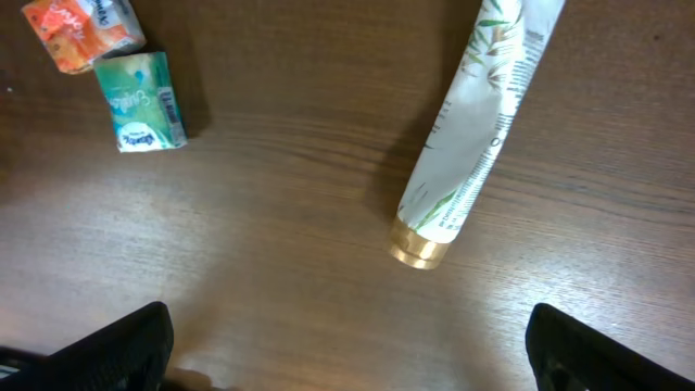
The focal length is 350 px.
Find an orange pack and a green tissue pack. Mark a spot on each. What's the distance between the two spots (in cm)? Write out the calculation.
Orange pack: at (88, 30), depth ≈ 26.7 cm
Green tissue pack: at (134, 77), depth ≈ 26.6 cm
Difference in the image plane ≈ 5.0 cm
Depth difference = 26.7 - 26.6 = 0.1 cm
Straight-line distance = sqrt(difference in the image plane^2 + depth difference^2) = sqrt(5.0^2 + 0.1^2) = 5.0 cm
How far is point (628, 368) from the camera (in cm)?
6.2
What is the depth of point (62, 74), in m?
0.309
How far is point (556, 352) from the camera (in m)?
0.081
